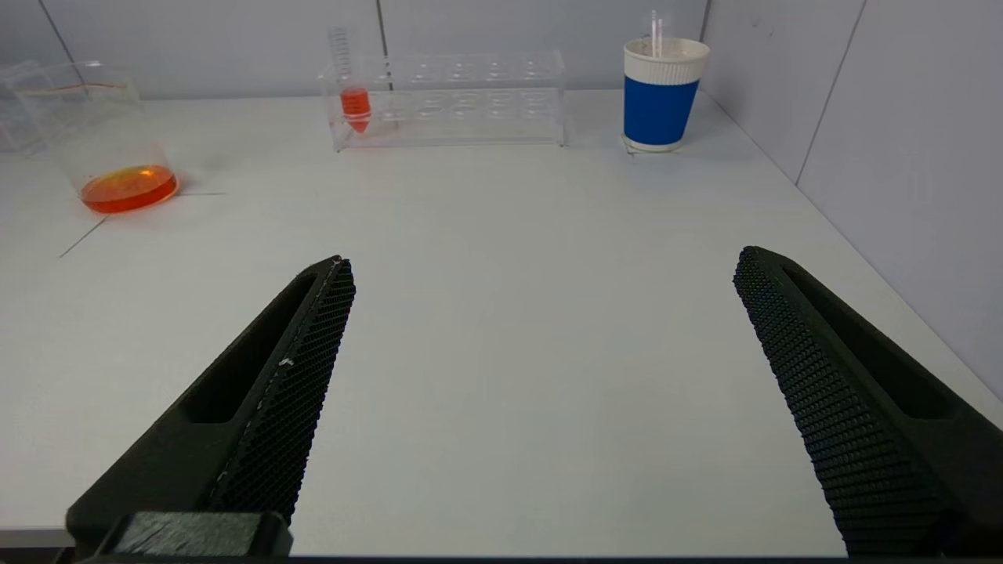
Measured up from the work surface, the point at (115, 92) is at 9.5 cm.
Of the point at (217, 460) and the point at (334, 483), the point at (217, 460) is higher.
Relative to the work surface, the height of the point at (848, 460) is 14.1 cm.
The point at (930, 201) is 5.9 cm above the work surface.
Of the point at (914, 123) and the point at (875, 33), the point at (875, 33) is higher.
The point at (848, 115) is 7.4 cm above the work surface.
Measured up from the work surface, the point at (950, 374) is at 0.0 cm.
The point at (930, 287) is 1.6 cm above the work surface.
